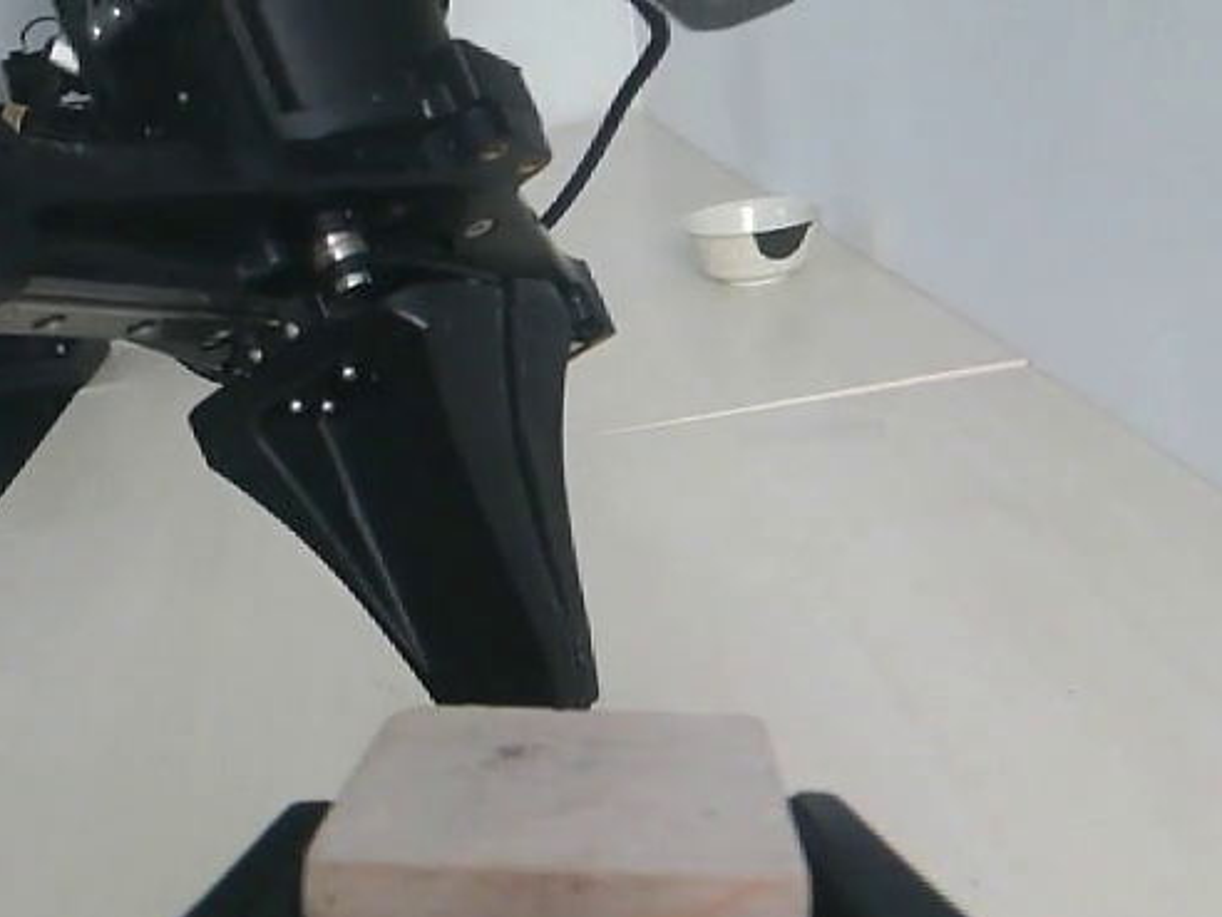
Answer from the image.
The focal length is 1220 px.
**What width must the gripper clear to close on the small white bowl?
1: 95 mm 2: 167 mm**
1

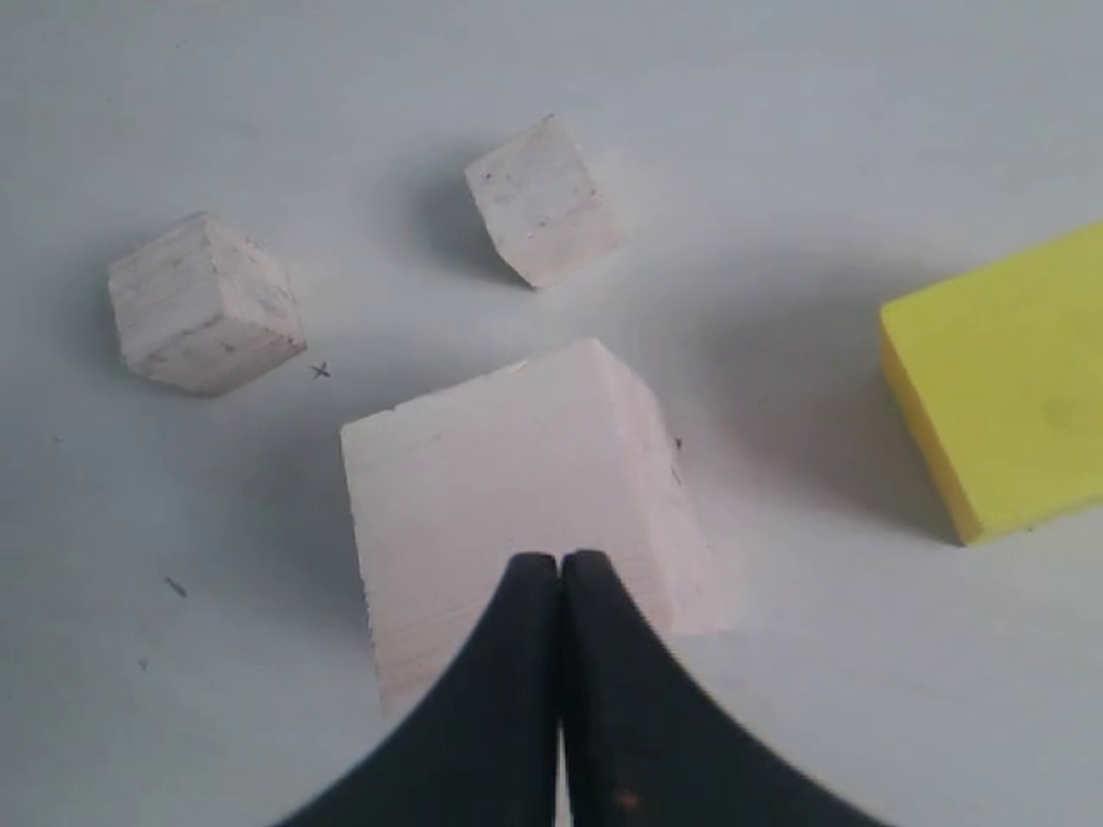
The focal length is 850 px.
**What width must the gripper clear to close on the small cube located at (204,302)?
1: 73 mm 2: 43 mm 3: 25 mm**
1

